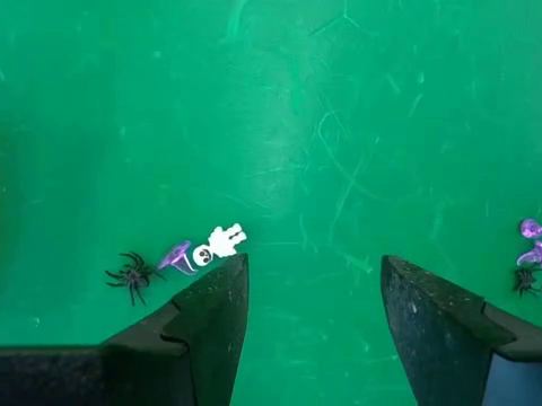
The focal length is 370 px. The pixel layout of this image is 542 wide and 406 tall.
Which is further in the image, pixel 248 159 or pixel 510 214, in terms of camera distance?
pixel 510 214

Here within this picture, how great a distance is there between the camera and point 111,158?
8.69 inches

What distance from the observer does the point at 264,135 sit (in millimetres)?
240

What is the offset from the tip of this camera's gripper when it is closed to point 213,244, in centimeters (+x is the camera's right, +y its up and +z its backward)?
(-4.9, -0.6, -12.1)

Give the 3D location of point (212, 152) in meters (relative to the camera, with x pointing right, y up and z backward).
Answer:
(-0.037, 0.032, -0.233)

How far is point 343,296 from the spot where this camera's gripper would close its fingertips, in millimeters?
163

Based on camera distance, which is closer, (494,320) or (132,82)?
(494,320)

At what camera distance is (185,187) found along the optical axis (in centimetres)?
23.1

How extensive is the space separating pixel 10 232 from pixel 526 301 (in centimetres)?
38.0

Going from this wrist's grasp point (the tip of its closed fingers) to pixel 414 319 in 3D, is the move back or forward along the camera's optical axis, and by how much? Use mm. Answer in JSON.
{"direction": "back", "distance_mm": 26}

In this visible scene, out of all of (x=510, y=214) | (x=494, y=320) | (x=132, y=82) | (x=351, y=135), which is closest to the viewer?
(x=494, y=320)

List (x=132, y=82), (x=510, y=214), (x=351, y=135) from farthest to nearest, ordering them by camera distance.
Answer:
1. (x=510, y=214)
2. (x=351, y=135)
3. (x=132, y=82)

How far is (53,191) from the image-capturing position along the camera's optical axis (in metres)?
0.215

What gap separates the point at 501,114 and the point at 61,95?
309mm

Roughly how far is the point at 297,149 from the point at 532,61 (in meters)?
0.209

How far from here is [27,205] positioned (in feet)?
0.698

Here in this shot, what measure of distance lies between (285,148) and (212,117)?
5.0 cm

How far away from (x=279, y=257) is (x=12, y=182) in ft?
0.538

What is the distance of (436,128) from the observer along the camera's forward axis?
0.877 ft

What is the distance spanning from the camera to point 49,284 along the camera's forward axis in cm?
21.8

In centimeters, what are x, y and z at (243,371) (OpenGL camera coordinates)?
(-1.9, -11.5, -24.8)

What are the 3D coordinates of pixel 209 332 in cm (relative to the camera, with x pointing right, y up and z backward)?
(-1.1, -2.3, -6.6)

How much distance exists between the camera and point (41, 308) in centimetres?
21.8

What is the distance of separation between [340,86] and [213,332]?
8.48 inches

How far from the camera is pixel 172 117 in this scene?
0.227 metres

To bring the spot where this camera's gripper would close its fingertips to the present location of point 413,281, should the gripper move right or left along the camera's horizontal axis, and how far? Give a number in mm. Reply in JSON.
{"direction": "right", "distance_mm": 20}

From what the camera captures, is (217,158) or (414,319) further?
(217,158)
